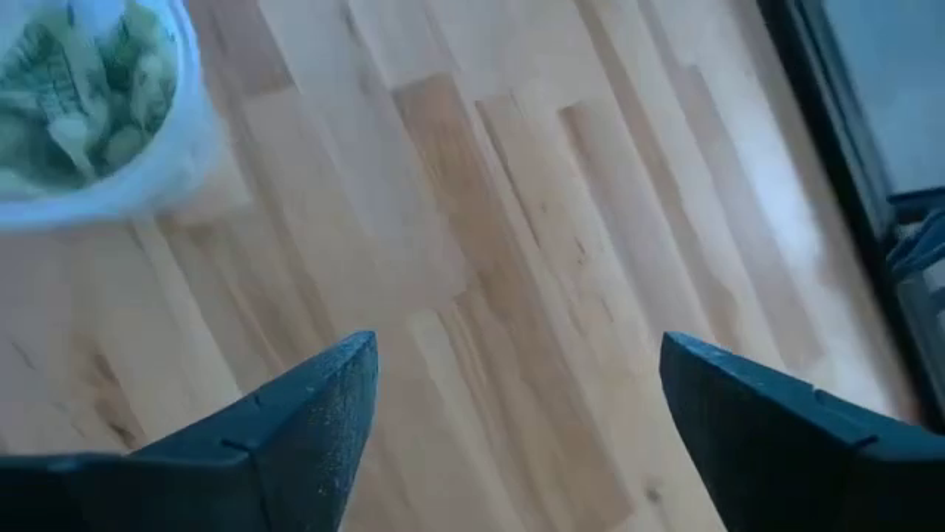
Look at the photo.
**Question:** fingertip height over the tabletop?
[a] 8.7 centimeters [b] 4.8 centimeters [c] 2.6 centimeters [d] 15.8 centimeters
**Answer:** [d] 15.8 centimeters

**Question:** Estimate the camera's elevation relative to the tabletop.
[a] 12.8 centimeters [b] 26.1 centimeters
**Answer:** [b] 26.1 centimeters

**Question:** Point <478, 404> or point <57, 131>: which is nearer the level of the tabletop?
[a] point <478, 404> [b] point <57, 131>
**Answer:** [a] point <478, 404>

